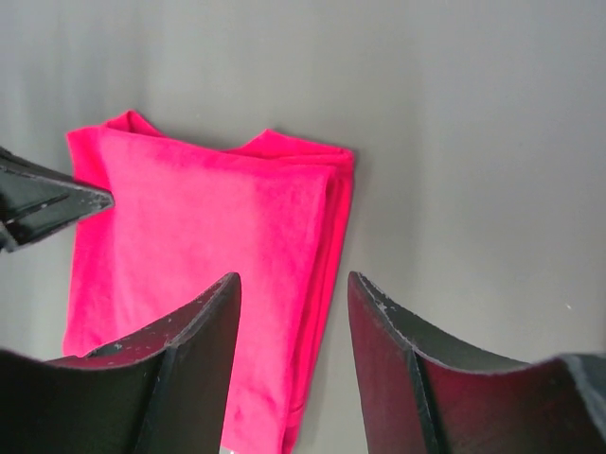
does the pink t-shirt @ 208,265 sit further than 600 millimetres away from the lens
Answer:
No.
